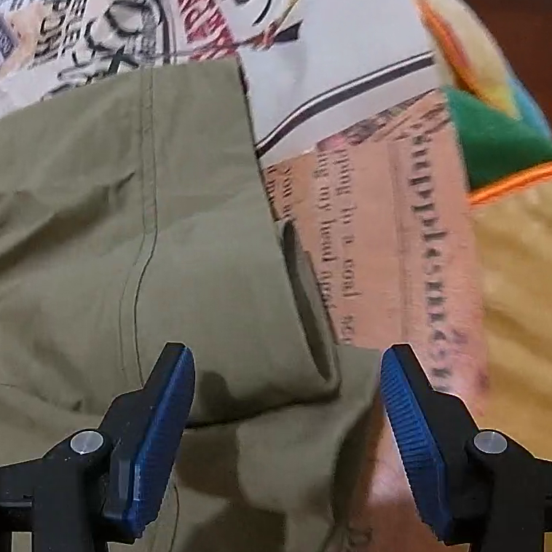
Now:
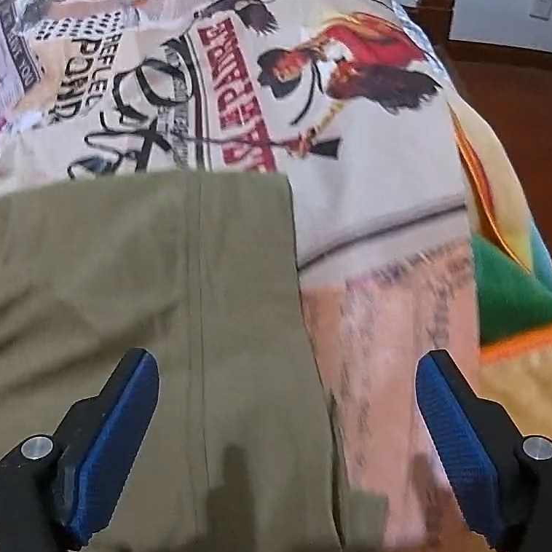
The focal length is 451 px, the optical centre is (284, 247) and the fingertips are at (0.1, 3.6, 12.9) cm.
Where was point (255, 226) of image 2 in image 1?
[207, 101]
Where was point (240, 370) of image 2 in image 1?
[196, 226]
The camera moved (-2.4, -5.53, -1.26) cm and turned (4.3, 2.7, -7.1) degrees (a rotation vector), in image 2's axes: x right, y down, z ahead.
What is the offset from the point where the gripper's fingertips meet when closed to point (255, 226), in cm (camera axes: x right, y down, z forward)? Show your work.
Same point in image 1: (207, 101)
Lens distortion: small
With the camera's turn undone = (207, 101) rotated by (-4.3, -2.7, 7.1) degrees = (203, 127)
Shift in y = 127 - 226 = -99 px
Pixels from centre = 127 - 247 = -120 px
Depth = (focal length * move down - pixels from centre * move ahead) / shift = (451 * (-5.53) - (-120) * (-1.26)) / (-99) = (-2494.03 - 151.2) / (-99) = -2645.23 / (-99) = 26.7 cm
Right of the camera = (x - centre x) * depth / focal length = (255 - 284) * 26.7 / 451 = -1.7 cm
Down from the camera = (y - centre y) * depth / focal length = (226 - 247) * 26.7 / 451 = -1.2 cm
From the fingertips = (right, down, depth) - fingertips = (-1.7, -1.2, 26.7) - (0.1, 3.6, 12.9) = (-1.8, -4.8, 13.8) cm
If I closed now, would that point be between the fingertips? no
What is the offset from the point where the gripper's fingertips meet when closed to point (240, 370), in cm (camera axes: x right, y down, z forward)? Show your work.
Same point in image 1: (196, 226)
Lens distortion: small
With the camera's turn undone = (196, 226) rotated by (-4.3, -2.7, 7.1) degrees = (175, 248)
Shift in y = 248 - 370 = -122 px
Pixels from centre = 248 - 247 = 1 px
Depth = (focal length * move down - pixels from centre * move ahead) / shift = (451 * (-5.53) - 1 * (-1.26)) / (-122) = (-2494.03 - (-1.26)) / (-122) = -2492.77 / (-122) = 20.4 cm
Right of the camera: about -2.1 cm
Down from the camera: about 5.7 cm
From the fingertips = (right, down, depth) - fingertips = (-2.1, 5.7, 20.4) - (0.1, 3.6, 12.9) = (-2.2, 2.1, 7.5) cm
If I closed now, would that point be between the fingertips? no
